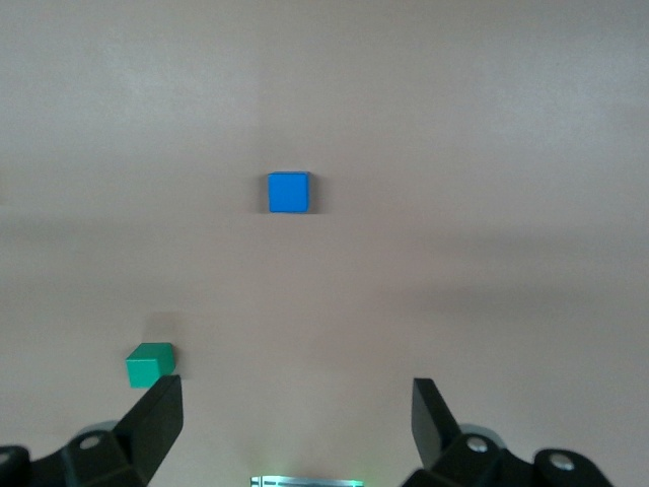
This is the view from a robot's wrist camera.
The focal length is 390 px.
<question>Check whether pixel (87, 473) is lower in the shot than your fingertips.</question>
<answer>Yes.</answer>
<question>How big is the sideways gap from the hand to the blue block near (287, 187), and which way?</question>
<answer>3.7 centimeters left, approximately.</answer>
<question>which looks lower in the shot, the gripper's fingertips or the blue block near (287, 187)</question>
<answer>The gripper's fingertips are lower in the shot.</answer>
